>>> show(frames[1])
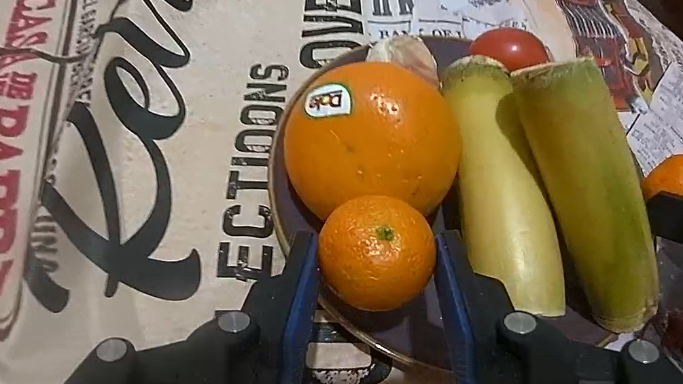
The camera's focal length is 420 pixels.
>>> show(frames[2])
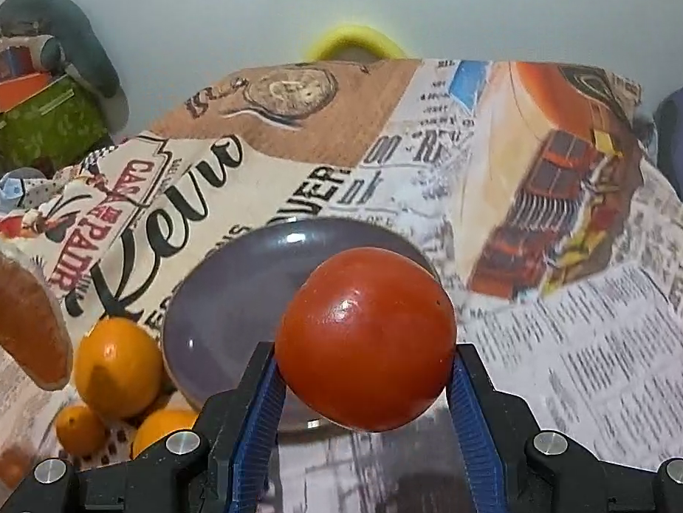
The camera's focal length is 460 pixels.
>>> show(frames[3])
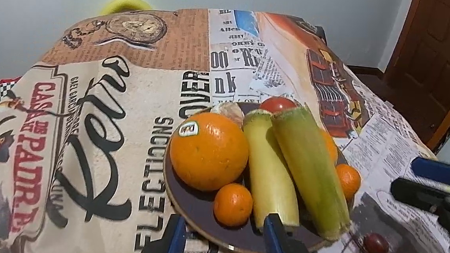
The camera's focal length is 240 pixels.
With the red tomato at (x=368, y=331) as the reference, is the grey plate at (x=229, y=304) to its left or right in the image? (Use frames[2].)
left

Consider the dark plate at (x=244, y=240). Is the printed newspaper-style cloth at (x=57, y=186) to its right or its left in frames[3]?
left

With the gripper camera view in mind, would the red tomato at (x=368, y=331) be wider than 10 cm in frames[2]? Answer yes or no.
no

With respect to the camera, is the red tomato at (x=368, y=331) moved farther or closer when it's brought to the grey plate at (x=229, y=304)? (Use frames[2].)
farther

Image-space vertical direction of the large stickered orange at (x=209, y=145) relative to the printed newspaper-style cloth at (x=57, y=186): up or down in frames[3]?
up

